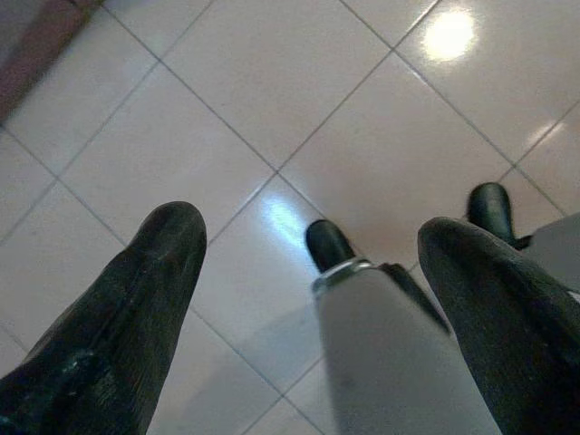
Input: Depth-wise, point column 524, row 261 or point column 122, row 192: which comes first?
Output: In the depth comparison of point column 524, row 261 and point column 122, row 192, the closer one is point column 524, row 261.
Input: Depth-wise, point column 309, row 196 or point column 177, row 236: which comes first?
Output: In the depth comparison of point column 309, row 196 and point column 177, row 236, the closer one is point column 177, row 236.
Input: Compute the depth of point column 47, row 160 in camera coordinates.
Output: The depth of point column 47, row 160 is 691 millimetres.
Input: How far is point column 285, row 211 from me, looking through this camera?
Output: The camera depth at point column 285, row 211 is 652 millimetres.
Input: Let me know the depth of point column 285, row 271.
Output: Point column 285, row 271 has a depth from the camera of 659 millimetres.
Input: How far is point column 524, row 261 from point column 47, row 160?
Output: The Euclidean distance from point column 524, row 261 to point column 47, row 160 measures 809 millimetres.
